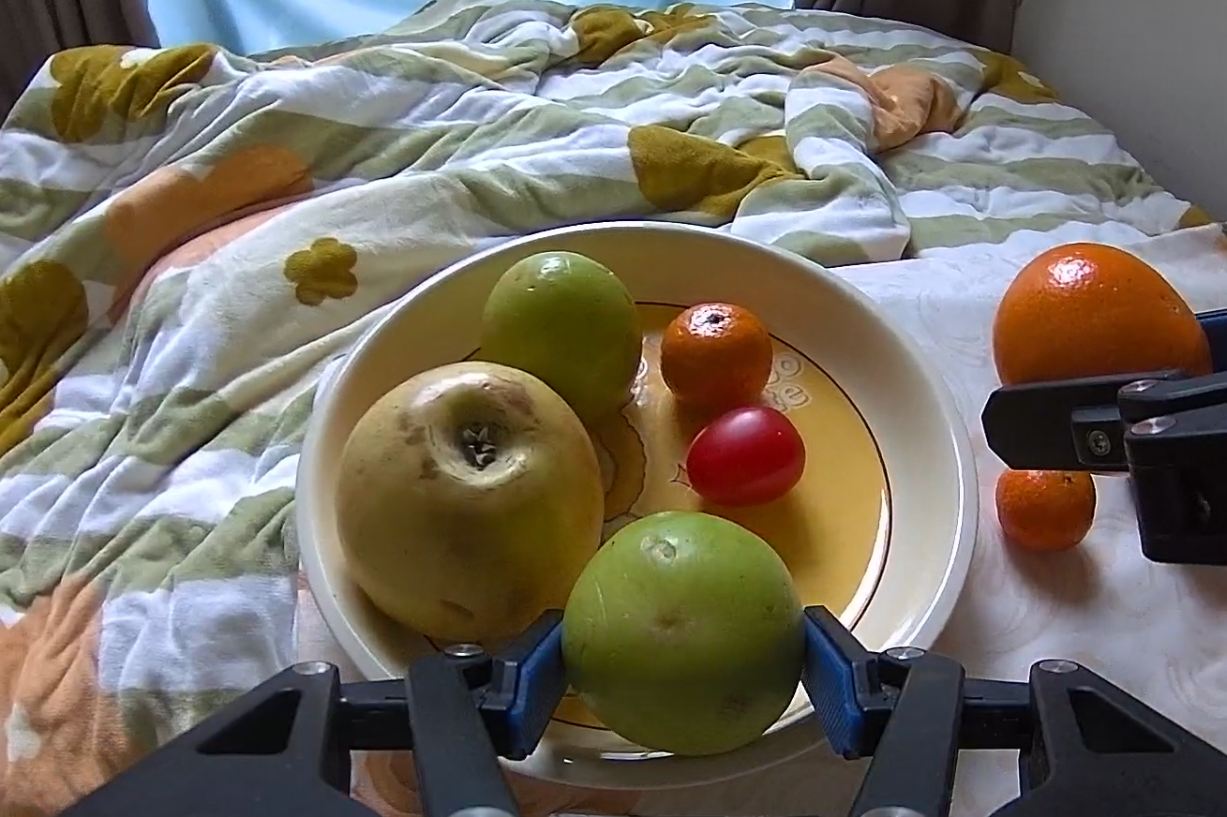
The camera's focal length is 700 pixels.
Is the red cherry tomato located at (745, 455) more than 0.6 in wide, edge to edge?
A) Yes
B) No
A) Yes

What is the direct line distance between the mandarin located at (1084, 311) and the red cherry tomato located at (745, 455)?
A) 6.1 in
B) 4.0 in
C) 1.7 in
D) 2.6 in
B) 4.0 in

